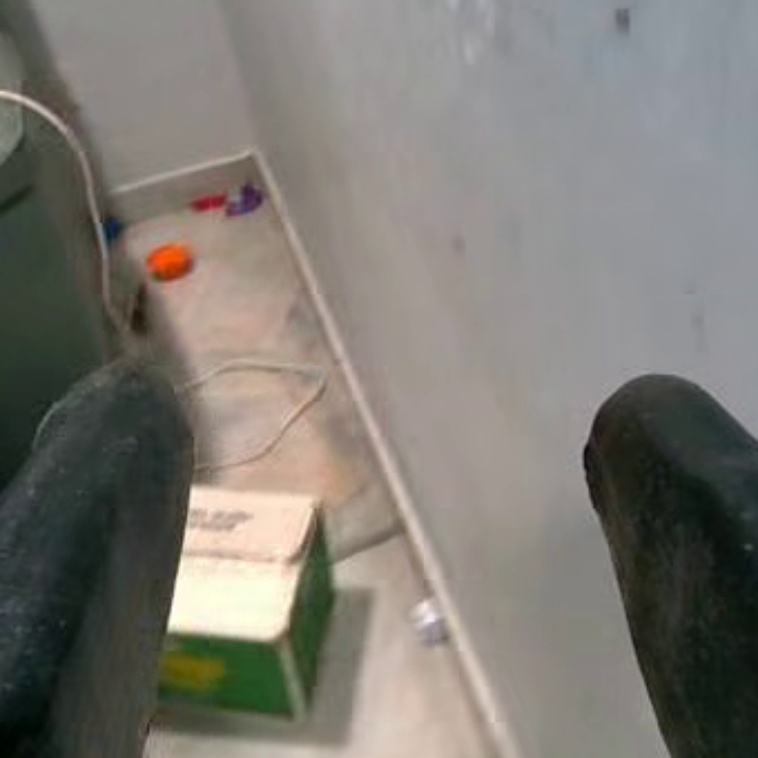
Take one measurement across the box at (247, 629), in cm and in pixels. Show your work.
True span ≈ 22.5 cm
Endpoints: (233, 708), (272, 493)
Span in pixels = sqrt((272 - 233)^2 + (708 - 493)^2) = 219 px
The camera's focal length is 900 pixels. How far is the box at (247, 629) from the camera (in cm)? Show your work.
Depth = focal length * true span / span in pixels = 900 * 22.5 / 219 = 92.5 cm
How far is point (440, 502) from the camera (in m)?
0.81
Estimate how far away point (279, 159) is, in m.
1.27
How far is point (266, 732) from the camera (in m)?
0.94
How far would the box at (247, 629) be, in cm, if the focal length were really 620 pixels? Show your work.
Depth = focal length * true span / span in pixels = 620 * 22.5 / 219 = 63.7 cm
